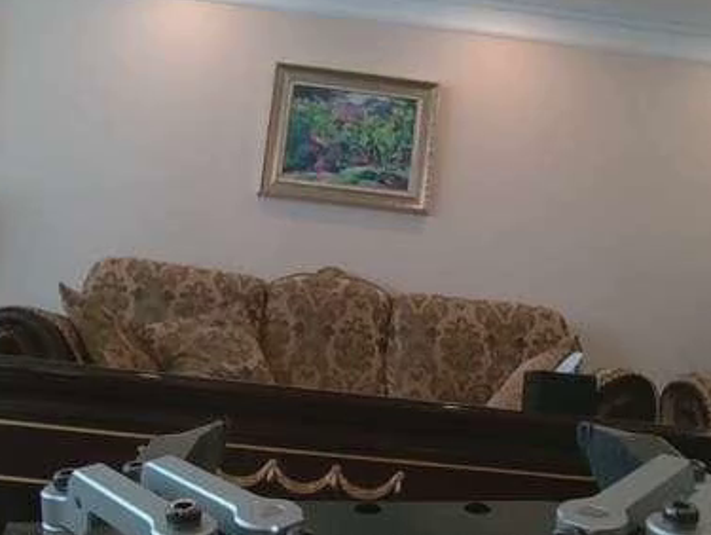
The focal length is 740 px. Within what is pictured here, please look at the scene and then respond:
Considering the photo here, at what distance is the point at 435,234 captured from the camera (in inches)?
136.41

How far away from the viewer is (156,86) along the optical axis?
11.526 ft

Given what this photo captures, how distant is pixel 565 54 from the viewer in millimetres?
3649

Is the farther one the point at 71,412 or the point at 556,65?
the point at 556,65

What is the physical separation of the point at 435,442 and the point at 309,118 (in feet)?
8.15

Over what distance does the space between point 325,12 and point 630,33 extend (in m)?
1.53

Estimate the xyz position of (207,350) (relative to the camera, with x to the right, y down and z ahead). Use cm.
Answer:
(-55.0, 30.8, 277.7)

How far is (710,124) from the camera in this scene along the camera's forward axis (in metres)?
3.62

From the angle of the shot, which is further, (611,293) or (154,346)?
(611,293)

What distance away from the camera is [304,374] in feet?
9.59

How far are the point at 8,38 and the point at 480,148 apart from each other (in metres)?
2.30

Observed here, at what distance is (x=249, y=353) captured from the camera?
2882mm

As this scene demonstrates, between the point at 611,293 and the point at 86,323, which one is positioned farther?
the point at 611,293

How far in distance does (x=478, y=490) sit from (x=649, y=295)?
98.49 inches

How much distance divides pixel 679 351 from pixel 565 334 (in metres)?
0.73

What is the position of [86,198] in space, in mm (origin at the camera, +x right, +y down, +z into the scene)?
(-1230, -317, 3409)

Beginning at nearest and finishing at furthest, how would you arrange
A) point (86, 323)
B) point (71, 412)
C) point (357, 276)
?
point (71, 412)
point (86, 323)
point (357, 276)

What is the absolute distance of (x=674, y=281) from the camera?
3.48 meters

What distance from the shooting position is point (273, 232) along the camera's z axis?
3429 mm

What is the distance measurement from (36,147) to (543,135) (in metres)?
2.38

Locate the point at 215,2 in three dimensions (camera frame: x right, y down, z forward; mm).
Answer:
(-679, -1283, 3600)

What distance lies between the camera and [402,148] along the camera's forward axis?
3515 mm

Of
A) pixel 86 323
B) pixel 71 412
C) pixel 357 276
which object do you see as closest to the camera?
pixel 71 412
